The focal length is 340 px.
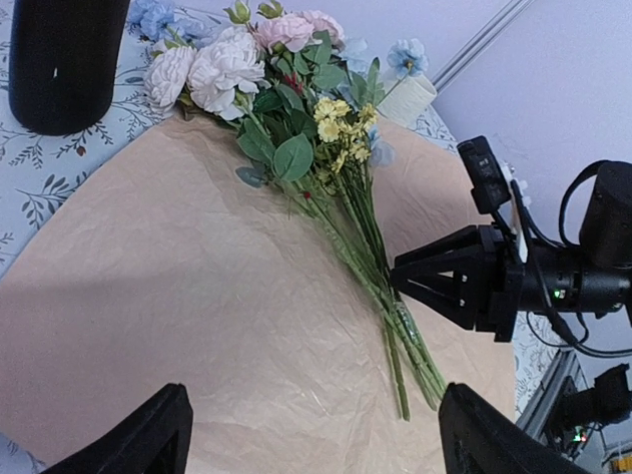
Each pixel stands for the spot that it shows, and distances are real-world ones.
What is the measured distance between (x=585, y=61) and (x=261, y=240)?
0.77m

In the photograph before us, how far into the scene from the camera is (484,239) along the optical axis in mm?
243

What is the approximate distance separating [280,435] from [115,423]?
0.11 metres

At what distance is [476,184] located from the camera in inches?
8.65

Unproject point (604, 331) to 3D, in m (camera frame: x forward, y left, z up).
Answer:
(0.538, -0.626, -0.207)

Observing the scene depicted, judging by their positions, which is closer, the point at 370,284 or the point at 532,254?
the point at 532,254

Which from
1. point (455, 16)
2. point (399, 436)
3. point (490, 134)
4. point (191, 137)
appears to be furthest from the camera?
point (490, 134)

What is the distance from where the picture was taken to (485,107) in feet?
2.37

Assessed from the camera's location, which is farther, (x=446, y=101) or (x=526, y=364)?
(x=446, y=101)

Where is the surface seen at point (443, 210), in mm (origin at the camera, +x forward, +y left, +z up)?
(490, -192, 39)

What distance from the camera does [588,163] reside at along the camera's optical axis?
0.55 meters

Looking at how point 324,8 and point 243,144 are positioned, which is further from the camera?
point 324,8

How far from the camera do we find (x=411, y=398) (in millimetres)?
283

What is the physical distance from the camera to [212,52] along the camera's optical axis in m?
0.26

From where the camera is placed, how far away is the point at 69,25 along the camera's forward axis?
0.14 meters

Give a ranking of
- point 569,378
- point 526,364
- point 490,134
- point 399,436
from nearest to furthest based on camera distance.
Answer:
1. point 399,436
2. point 526,364
3. point 569,378
4. point 490,134

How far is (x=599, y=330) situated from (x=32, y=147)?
95.1 cm

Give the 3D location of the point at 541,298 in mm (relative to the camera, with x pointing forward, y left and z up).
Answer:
(214, -168, -46)

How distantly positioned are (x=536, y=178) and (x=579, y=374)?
45.2cm

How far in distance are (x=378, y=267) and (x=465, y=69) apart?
0.70 meters

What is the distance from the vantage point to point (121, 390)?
16.6 centimetres

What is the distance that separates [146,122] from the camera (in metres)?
0.28

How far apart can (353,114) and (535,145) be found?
0.54 metres
